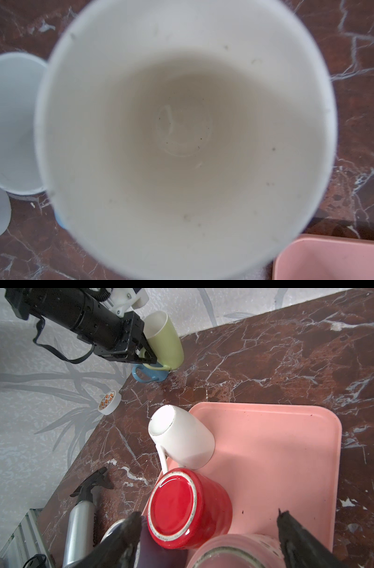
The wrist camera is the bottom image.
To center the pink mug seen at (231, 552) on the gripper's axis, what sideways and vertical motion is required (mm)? right by 18; down by 31
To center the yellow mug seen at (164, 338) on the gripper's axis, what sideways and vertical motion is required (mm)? left by 89; up by 97
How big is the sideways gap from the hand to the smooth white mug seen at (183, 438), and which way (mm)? left by 33
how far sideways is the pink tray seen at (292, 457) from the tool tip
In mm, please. right by 123
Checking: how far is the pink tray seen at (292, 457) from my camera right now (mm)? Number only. 225
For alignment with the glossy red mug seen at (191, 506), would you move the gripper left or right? left
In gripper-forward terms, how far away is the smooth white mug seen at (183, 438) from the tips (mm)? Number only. 143
